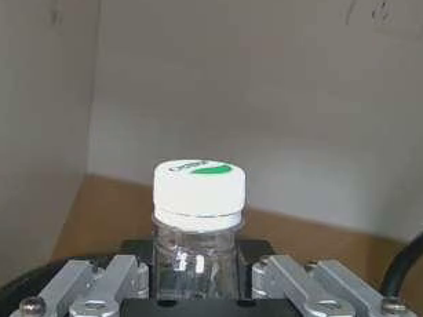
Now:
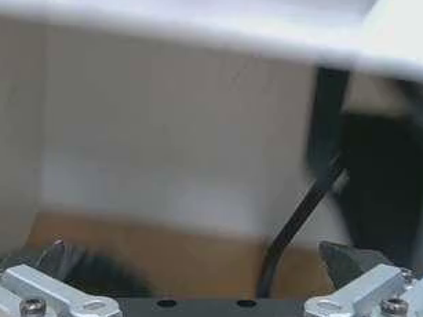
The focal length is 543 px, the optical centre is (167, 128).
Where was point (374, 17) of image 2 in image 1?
out of view
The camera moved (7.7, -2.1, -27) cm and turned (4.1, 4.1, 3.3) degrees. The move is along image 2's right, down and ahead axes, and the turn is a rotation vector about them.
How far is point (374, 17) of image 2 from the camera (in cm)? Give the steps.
Same point in image 1: out of view, so can't triangulate
Depth by eye ≈ 36.6 cm
